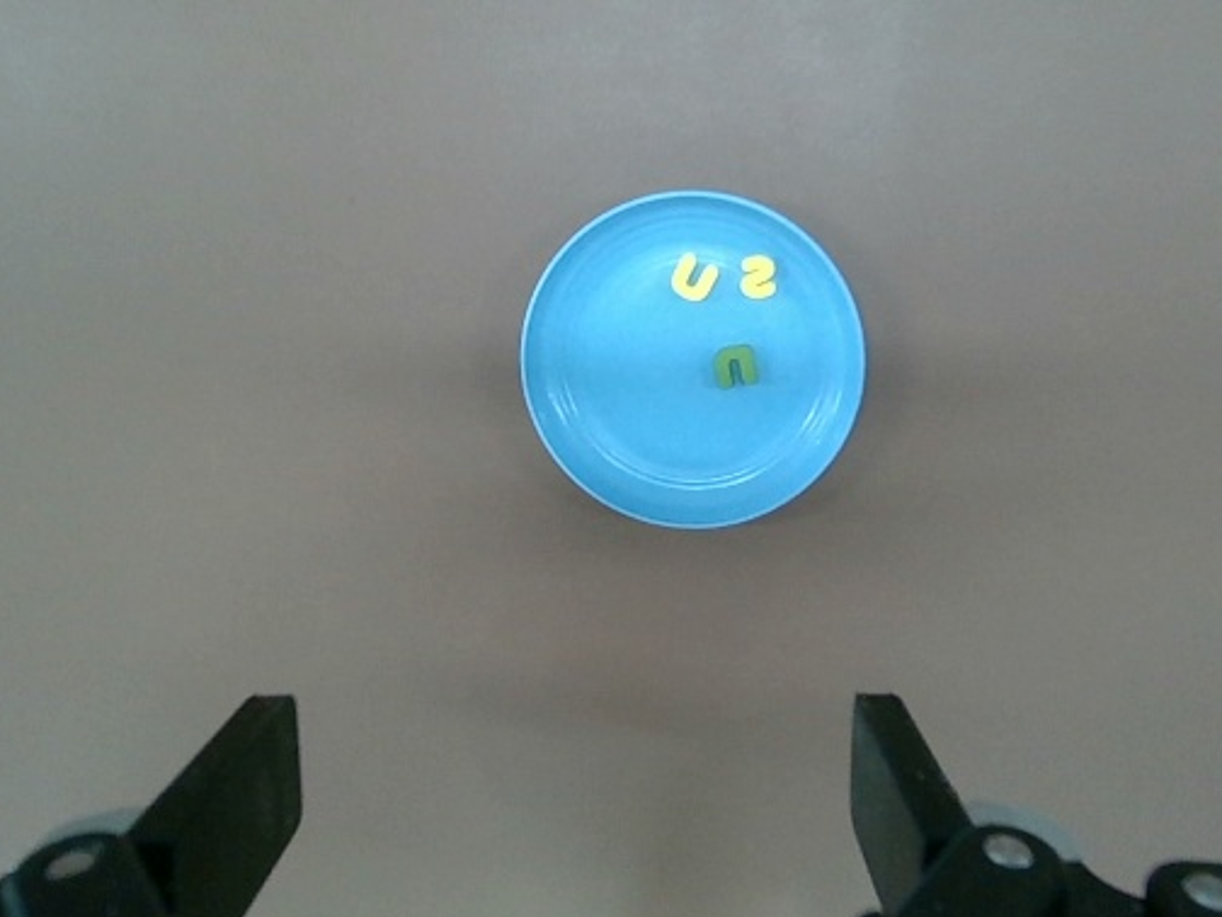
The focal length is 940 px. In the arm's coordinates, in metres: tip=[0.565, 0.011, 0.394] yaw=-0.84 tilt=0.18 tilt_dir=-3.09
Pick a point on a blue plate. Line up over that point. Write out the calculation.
Blue plate: pixel (692, 331)
Spot straight below the gripper: (697, 310)
Offset right in the image ≈ -0.003 m
Offset up in the image ≈ -0.012 m
Image right, in the arm's axes = (cos(yaw), sin(yaw)) = (cos(-0.84), sin(-0.84)) = (0.667, -0.745)
Image up, in the arm's axes = (-sin(yaw), cos(yaw)) = (0.745, 0.667)
Move = offset right × image right + offset up × image up = -0.003 × (0.667, -0.745) + (-0.012) × (0.745, 0.667) = (-0.011, -0.006) m
Target = tip + move = (0.565, 0.011) + (-0.011, -0.006) = (0.554, 0.005) m
Length of the move = √((-0.011)² + (-0.006)²) = 0.013 m
Lined up to begin with (within 0.02 m)? 0.013 < 0.02, so yes
